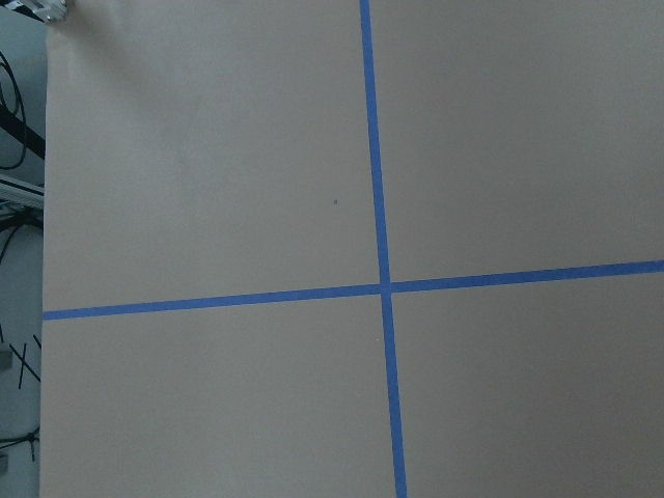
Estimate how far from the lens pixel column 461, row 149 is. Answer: 18.2 inches
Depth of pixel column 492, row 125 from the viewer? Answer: 18.1 inches
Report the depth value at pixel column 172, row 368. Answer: 19.8 inches
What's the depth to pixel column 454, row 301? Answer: 17.5 inches
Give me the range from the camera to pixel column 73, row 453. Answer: 20.3 inches
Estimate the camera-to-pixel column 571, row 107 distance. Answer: 17.5 inches
